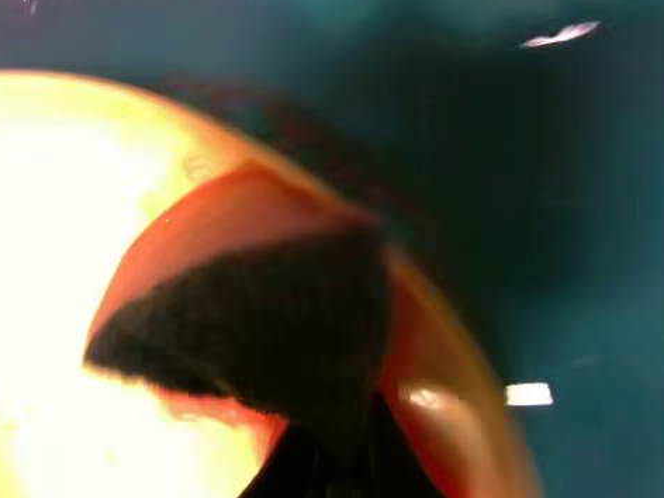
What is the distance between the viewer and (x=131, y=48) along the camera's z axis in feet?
0.30

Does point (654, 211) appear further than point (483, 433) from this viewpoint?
No

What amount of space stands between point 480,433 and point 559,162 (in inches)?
2.38

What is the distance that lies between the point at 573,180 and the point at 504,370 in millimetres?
42

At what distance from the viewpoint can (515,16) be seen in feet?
0.25

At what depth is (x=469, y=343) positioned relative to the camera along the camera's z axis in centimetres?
9.6

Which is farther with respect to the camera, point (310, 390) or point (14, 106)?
point (14, 106)

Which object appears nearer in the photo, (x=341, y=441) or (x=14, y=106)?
(x=341, y=441)

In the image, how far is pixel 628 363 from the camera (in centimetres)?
8.8

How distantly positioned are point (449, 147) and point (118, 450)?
4.75 inches

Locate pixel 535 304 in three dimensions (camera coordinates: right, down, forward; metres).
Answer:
(0.041, 0.011, 0.090)

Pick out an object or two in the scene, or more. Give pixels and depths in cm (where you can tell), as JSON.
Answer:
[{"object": "plate", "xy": [10, 235], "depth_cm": 11.5}, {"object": "sponge", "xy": [260, 318]}]

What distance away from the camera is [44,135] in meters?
0.10

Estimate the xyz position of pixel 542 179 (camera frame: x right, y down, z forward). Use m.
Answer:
(0.039, -0.013, 0.083)

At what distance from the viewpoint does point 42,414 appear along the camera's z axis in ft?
0.44

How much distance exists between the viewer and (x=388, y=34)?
82 mm

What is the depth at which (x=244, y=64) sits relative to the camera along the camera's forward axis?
0.293ft

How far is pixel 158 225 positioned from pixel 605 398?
0.10 meters
